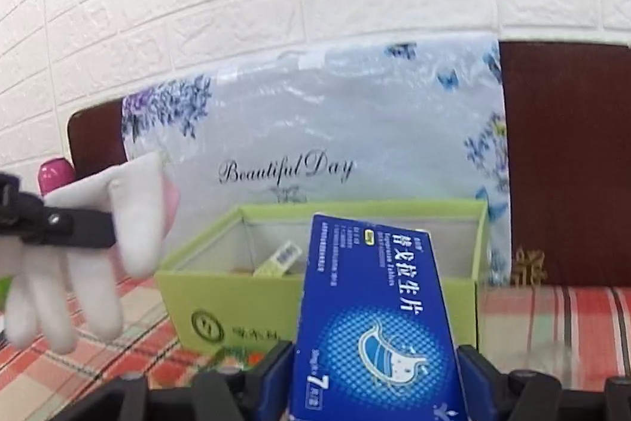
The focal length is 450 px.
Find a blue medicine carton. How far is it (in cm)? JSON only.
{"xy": [374, 369], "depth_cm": 12.2}
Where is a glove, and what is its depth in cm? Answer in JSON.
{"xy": [134, 191], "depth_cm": 19.3}
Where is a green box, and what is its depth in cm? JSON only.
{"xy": [218, 308], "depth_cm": 35.6}
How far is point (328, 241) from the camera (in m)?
0.165
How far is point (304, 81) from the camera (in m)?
0.434
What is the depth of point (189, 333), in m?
0.382
